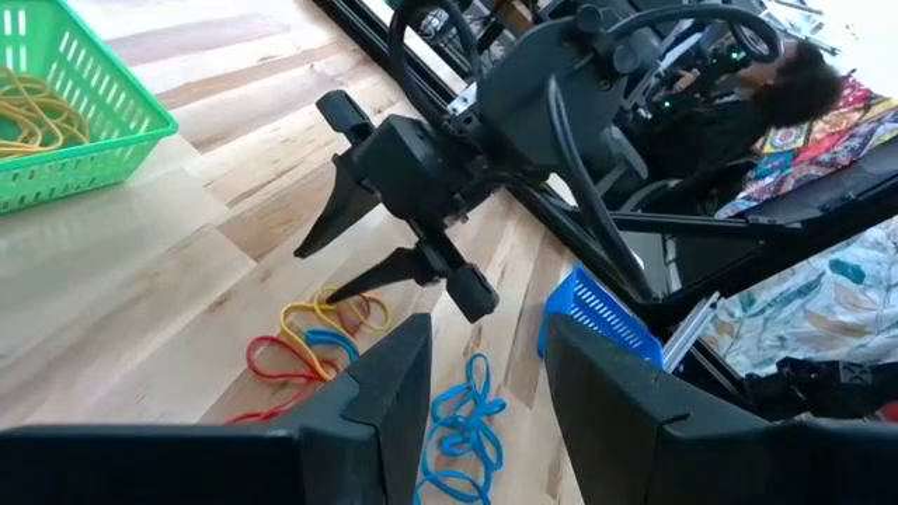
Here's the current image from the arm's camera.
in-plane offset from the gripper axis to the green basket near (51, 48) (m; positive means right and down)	(-0.261, -0.081)
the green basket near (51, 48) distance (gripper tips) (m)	0.346
